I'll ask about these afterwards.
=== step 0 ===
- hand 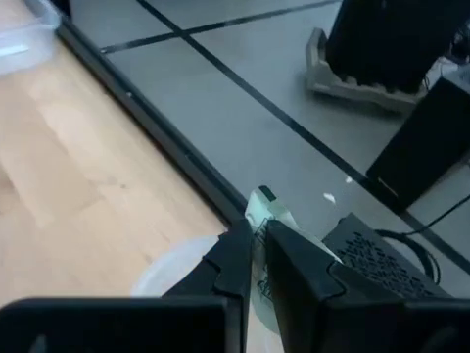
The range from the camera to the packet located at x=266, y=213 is one hundred two millimetres.
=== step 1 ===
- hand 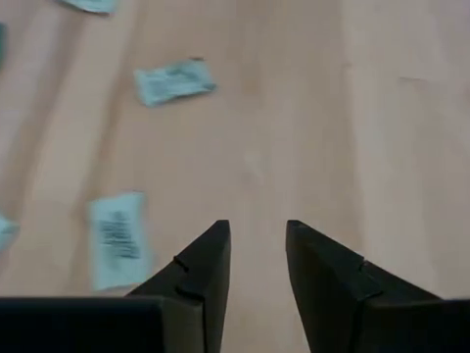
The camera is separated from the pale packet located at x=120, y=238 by two hundred two millimetres.
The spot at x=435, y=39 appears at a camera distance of three hundred six millimetres.
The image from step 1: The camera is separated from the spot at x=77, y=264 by one hundred ninety-three millimetres.
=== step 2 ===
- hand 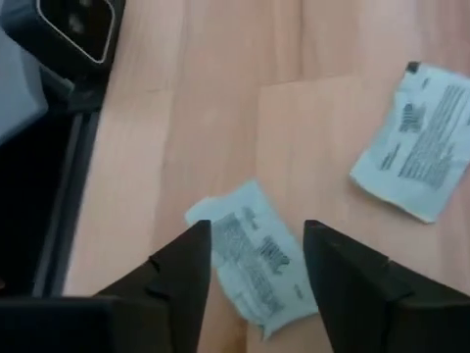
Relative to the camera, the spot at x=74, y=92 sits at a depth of one hundred eighty-two millimetres.
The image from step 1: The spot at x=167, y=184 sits two hundred twenty-one millimetres from the camera.
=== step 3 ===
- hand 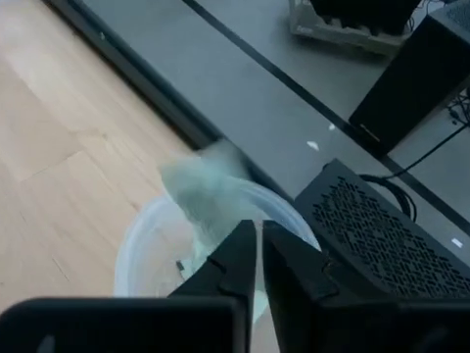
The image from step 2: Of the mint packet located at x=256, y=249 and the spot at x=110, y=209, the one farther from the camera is the spot at x=110, y=209.
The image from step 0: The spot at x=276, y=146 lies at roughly one thousand five hundred eighty-three millimetres from the camera.
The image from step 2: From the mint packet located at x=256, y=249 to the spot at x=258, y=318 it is twenty-six millimetres.
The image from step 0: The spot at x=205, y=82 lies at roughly one thousand eight hundred eight millimetres from the camera.
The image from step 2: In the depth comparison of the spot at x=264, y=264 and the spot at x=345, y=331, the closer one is the spot at x=345, y=331.
